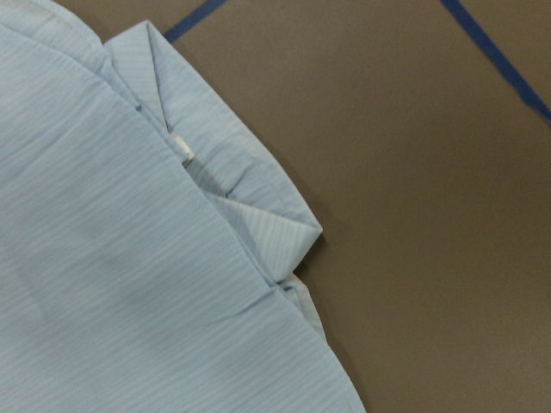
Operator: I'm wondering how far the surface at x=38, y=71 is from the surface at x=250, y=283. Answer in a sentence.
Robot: The surface at x=250, y=283 and the surface at x=38, y=71 are 22.9 cm apart.
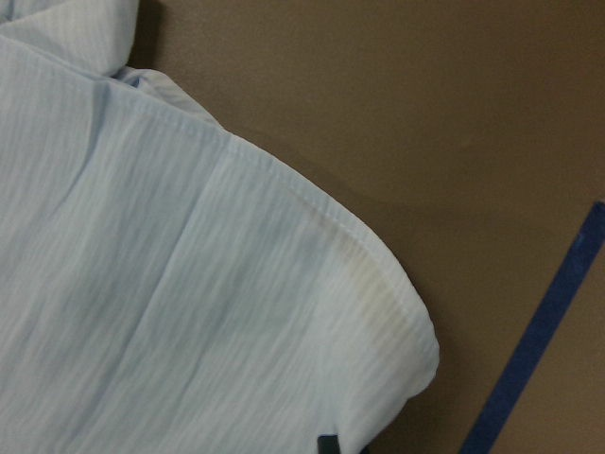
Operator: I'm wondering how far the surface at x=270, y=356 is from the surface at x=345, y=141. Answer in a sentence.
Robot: The surface at x=345, y=141 and the surface at x=270, y=356 are 9.6 cm apart.
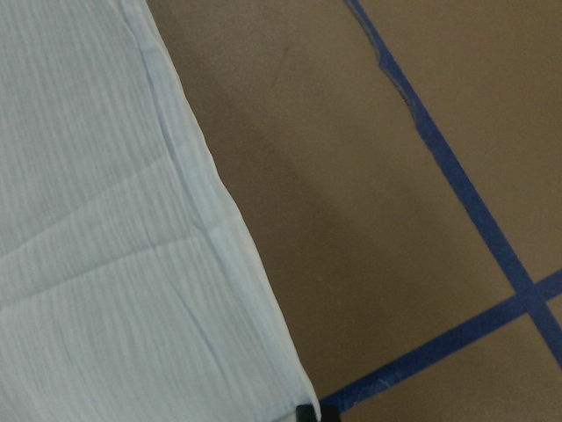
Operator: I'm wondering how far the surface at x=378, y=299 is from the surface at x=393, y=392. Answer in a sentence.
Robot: The surface at x=393, y=392 and the surface at x=378, y=299 are 4.5 cm apart.
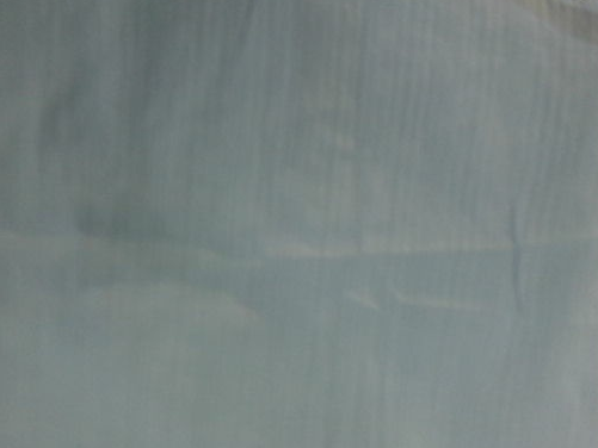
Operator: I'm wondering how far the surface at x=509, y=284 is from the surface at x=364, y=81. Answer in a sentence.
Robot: The surface at x=364, y=81 and the surface at x=509, y=284 are 12.3 cm apart.
